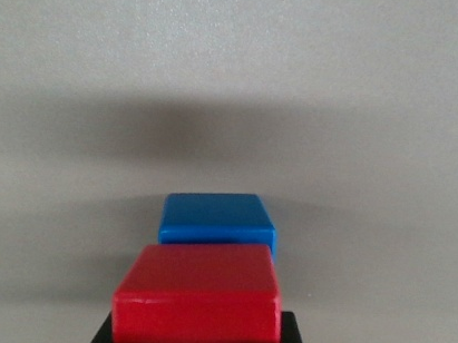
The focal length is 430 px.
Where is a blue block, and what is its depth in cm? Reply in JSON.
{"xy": [215, 219], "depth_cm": 18.9}
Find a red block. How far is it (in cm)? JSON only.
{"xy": [197, 336], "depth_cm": 13.0}
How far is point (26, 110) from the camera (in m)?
0.206
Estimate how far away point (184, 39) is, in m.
0.204
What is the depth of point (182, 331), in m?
0.129
